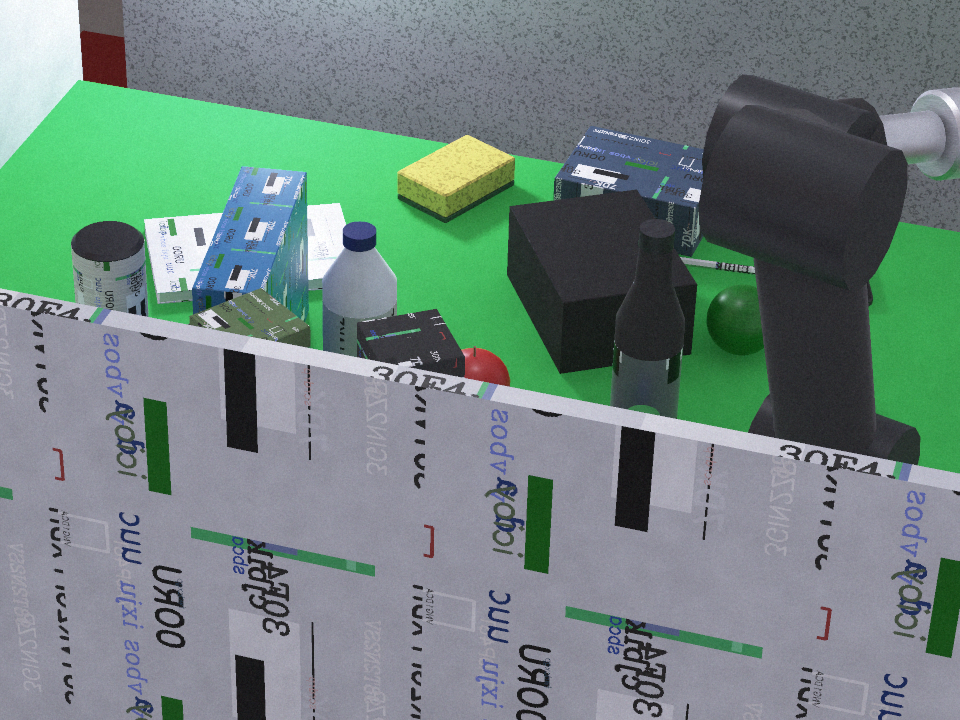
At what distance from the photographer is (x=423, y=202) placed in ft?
8.727

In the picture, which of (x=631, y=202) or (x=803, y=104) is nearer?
(x=803, y=104)

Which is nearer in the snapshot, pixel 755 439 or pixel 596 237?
pixel 755 439

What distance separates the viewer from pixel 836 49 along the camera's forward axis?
9.126 ft

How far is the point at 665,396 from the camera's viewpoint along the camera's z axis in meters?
2.290

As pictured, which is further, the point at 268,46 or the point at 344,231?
the point at 268,46

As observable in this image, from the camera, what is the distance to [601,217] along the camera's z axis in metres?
2.517

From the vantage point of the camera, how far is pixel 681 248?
261.0cm

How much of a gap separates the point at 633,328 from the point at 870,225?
45.8cm

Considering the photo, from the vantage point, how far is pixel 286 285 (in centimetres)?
237.7

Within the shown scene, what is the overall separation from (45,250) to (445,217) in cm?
39.9

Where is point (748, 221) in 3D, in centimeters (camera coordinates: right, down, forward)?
(18.6, -9.6, 182.1)

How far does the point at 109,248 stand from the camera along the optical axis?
237.4cm

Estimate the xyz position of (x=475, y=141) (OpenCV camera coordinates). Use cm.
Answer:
(-0.5, -22.6, 272.0)

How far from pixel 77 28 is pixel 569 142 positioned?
556 millimetres

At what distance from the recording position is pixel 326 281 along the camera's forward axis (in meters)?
2.329

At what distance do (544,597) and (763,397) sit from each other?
1.815 feet
